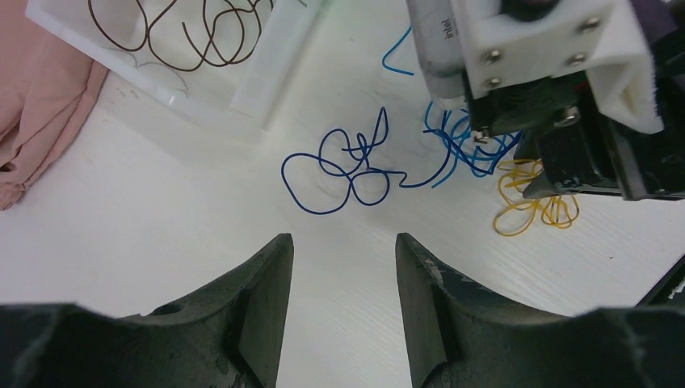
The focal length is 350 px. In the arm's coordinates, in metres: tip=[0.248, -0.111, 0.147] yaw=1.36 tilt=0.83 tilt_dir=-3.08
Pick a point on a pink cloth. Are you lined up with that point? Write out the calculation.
Pink cloth: pixel (51, 77)
Going straight down, the gripper lands at: (393, 203)
Offset right in the image ≈ -0.301 m
Offset up in the image ≈ 0.111 m
Image right, in the arm's axes = (cos(yaw), sin(yaw)) = (cos(1.36), sin(1.36)) = (0.209, 0.978)
Image up, in the arm's axes = (-sin(yaw), cos(yaw)) = (-0.978, 0.209)
Move = offset right · image right + offset up · image up = -0.301 · (0.209, 0.978) + 0.111 · (-0.978, 0.209) = (-0.171, -0.271) m
Target = tip + move = (0.248, -0.111) + (-0.171, -0.271) = (0.077, -0.382) m
Length of the move = √((-0.171)² + (-0.271)²) = 0.320 m
Lined up (within 0.02 m)? 0.320 ≥ 0.02, so no
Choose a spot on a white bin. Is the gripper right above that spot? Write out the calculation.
White bin: pixel (248, 84)
Going straight down, the gripper lands at: (393, 203)
Offset right in the image ≈ -0.100 m
Offset up in the image ≈ 0.090 m
Image right, in the arm's axes = (cos(yaw), sin(yaw)) = (cos(1.36), sin(1.36)) = (0.209, 0.978)
Image up, in the arm's axes = (-sin(yaw), cos(yaw)) = (-0.978, 0.209)
Move = offset right · image right + offset up · image up = -0.100 · (0.209, 0.978) + 0.090 · (-0.978, 0.209) = (-0.109, -0.079) m
Target = tip + move = (0.248, -0.111) + (-0.109, -0.079) = (0.139, -0.190) m
Length of the move = √((-0.109)² + (-0.079)²) = 0.135 m
Lined up (within 0.02 m)? 0.135 ≥ 0.02, so no
